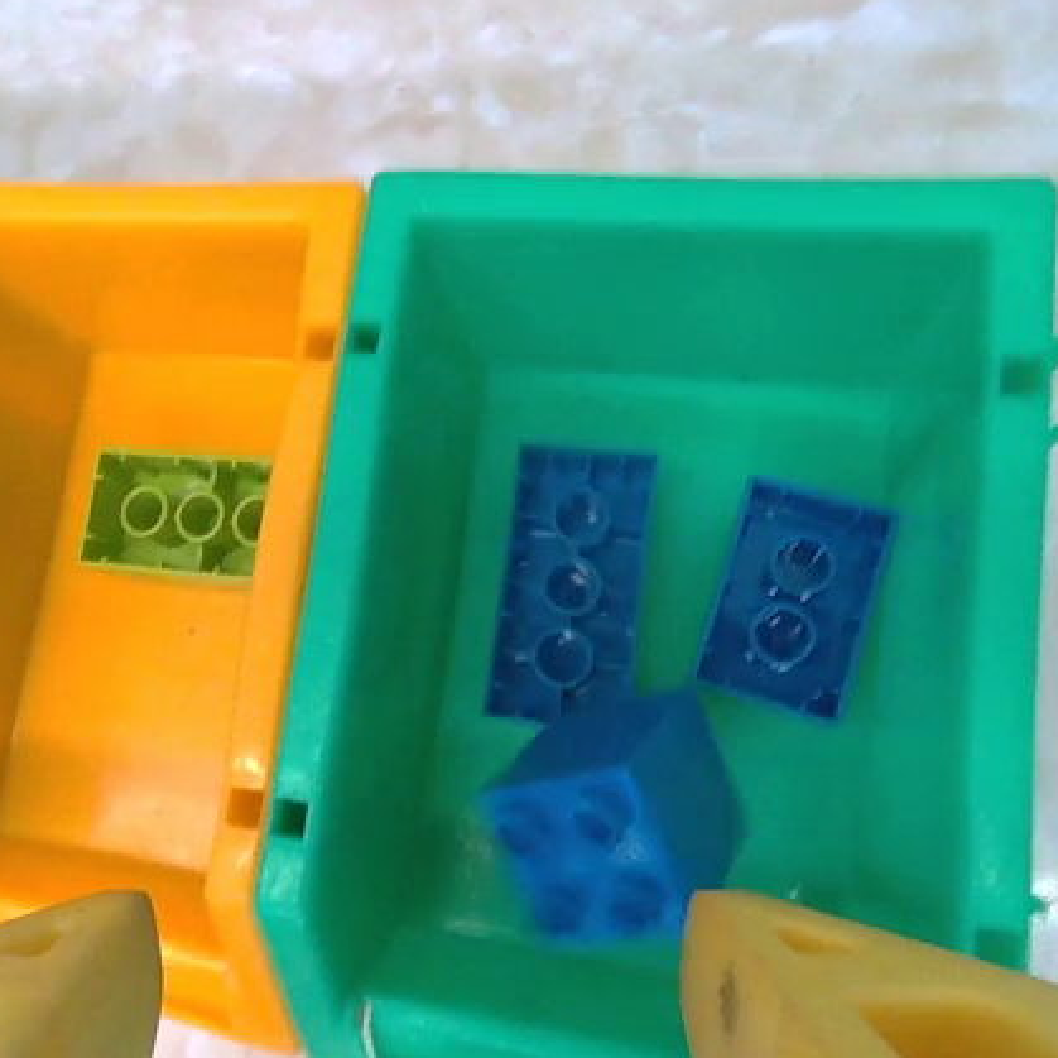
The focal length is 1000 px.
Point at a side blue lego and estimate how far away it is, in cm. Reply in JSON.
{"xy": [569, 612], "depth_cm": 22.0}
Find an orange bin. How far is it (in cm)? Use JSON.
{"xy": [1, 725], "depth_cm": 27.3}
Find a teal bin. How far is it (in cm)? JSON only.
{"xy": [844, 339], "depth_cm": 21.0}
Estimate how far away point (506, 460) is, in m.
0.255
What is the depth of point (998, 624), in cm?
15.3
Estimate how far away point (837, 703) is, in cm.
20.4
